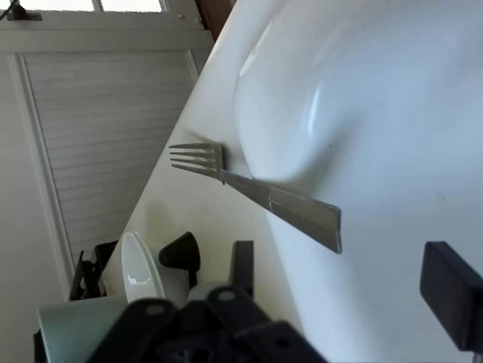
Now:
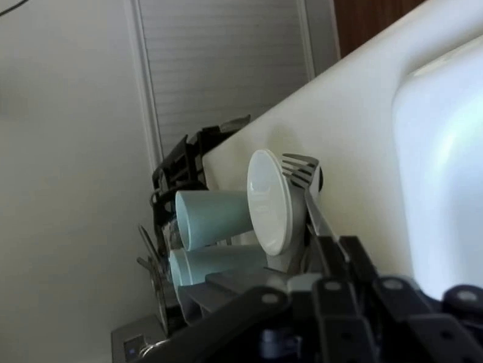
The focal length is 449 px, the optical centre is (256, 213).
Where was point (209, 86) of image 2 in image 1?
[126, 207]
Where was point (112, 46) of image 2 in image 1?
[16, 180]
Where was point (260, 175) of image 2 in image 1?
[135, 268]
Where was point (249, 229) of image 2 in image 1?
hidden
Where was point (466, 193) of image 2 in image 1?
[353, 212]
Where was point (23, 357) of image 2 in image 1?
out of view
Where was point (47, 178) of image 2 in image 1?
out of view
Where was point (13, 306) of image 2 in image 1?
out of view
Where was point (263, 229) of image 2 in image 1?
hidden
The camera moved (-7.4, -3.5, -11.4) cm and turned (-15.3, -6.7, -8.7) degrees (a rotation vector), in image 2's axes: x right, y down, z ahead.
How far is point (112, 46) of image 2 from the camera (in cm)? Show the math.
Same point in image 1: (16, 180)
Lens distortion: small
Corrected for the turn = (16, 180) rotated by (15.3, 6.7, 8.7) degrees = (83, 26)
Parallax in x = 83 - 112 = -29 px
Pixels from centre = 83 - 256 = -173 px
Depth = (focal length * move right - pixels from centre * move ahead) / parallax = (449 * (-7.4) - (-173) * (-11.4)) / (-29) = (-3322.6 - 1972.2) / (-29) = -5294.8 / (-29) = 182.6 cm
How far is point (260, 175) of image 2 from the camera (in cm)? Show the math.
Same point in image 1: (135, 268)
Lens distortion: small
Corrected for the turn = (135, 268) rotated by (15.3, 6.7, 8.7) degrees = (192, 133)
Parallax in x = 192 - 260 = -68 px
Pixels from centre = 192 - 256 = -64 px
Depth = (focal length * move right - pixels from centre * move ahead) / parallax = (449 * (-7.4) - (-64) * (-11.4)) / (-68) = (-3322.6 - 729.6) / (-68) = -4052.2 / (-68) = 59.6 cm
